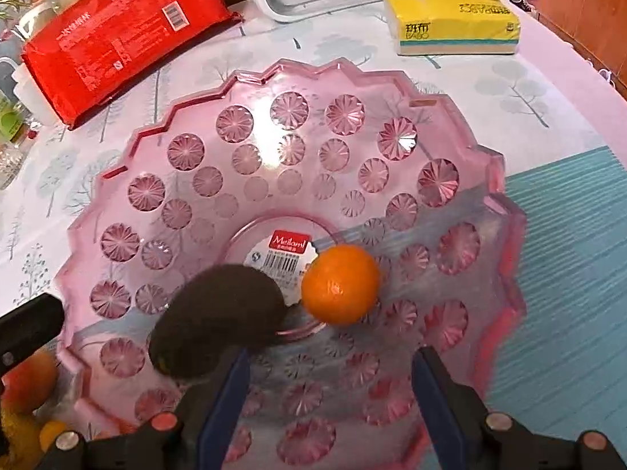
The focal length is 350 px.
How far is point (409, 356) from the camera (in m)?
0.16
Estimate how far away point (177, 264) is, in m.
0.23
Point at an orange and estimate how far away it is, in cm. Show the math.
Position in the image: (340, 285)
Opposite edges: (316, 318), (366, 253)
Size in the image = sqrt((366 - 316)^2 + (318 - 253)^2) = 82 px
True size: about 4.4 cm
Distance from the camera = focal length * true size / size in the image = 350 * 4.4 / 82 = 18.8 cm
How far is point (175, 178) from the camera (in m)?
0.24
